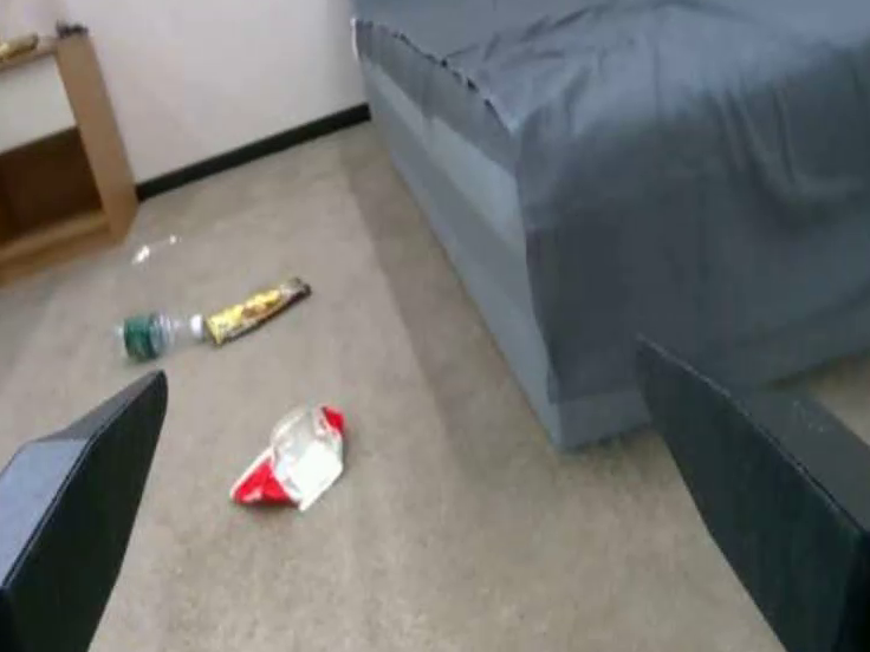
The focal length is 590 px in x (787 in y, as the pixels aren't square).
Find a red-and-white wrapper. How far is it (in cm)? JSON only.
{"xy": [297, 467], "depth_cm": 73.7}
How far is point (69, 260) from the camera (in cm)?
169.3
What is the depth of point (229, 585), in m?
0.658
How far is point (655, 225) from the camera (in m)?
0.516
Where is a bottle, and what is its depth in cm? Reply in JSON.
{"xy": [148, 337], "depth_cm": 109.4}
